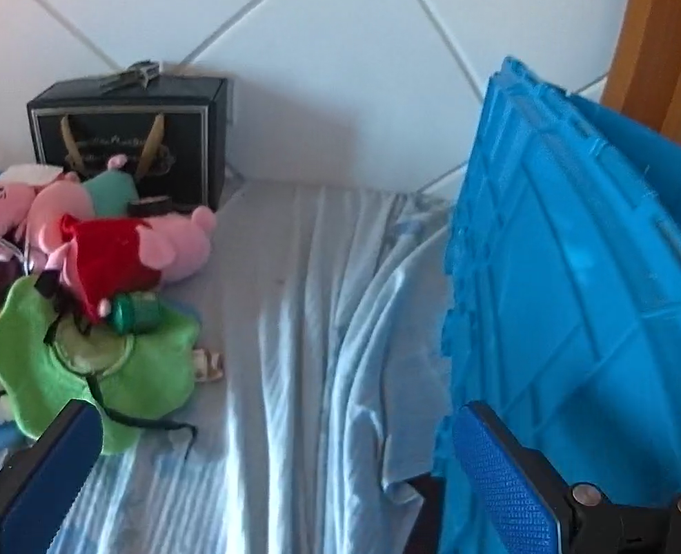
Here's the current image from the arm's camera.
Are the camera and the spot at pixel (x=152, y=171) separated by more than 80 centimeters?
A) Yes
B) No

B

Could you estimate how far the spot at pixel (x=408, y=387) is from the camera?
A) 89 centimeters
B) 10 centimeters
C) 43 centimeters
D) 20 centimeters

C

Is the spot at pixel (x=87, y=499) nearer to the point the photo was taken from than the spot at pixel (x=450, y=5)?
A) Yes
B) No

A

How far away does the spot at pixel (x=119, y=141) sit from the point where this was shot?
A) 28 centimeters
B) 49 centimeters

B

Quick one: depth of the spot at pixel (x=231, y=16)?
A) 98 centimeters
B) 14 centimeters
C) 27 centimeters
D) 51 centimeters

D

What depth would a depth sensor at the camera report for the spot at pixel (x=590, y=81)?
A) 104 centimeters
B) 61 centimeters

B

